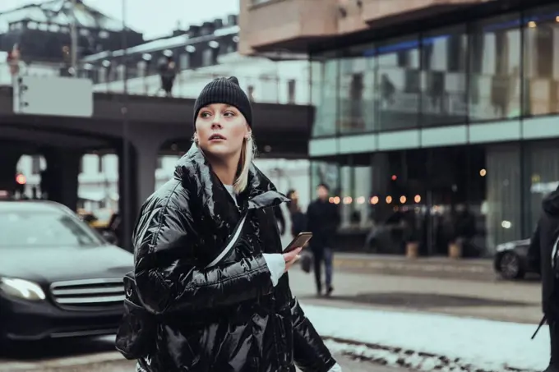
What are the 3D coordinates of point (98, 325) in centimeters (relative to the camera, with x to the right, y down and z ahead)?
(-179, 138, 907)

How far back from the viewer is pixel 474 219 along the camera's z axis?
2767cm

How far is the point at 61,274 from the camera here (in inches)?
357

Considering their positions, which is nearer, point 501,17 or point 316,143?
point 501,17

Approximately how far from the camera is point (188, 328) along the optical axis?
9.29ft

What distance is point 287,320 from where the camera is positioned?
3.10m

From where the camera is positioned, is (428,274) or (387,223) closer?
(428,274)

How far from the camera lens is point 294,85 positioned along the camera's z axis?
33.1m

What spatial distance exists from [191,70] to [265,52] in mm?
4222

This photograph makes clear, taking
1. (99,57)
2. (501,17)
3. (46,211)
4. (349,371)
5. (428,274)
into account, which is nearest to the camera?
(349,371)

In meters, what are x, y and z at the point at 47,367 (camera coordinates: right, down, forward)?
(-2.13, 1.66, 8.42)

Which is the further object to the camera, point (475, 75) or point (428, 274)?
point (475, 75)

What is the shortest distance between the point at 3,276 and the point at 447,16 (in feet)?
70.6

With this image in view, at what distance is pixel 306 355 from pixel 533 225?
2384 centimetres

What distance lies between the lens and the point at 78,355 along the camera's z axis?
30.2 ft

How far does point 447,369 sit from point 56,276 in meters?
3.86

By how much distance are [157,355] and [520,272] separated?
18228 mm

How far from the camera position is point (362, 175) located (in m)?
31.4

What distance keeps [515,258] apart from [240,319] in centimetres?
1823

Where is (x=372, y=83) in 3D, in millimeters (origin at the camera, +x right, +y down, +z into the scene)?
(3185, -3508, 31422)

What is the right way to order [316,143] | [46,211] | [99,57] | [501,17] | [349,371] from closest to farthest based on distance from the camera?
[349,371] < [46,211] < [501,17] < [316,143] < [99,57]

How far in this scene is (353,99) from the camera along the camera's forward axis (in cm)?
3216

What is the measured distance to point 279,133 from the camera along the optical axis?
37.3 metres
